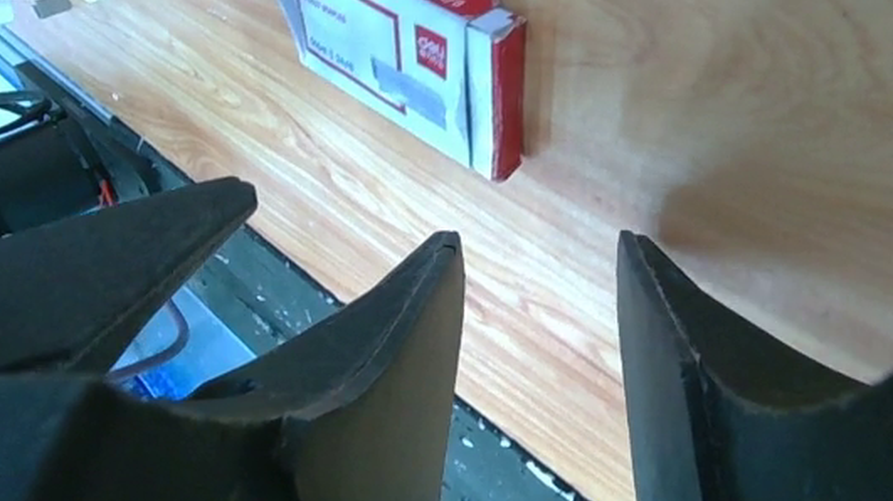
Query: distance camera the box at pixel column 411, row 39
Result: 15.7cm
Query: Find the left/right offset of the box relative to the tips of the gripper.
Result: left by 2.2cm
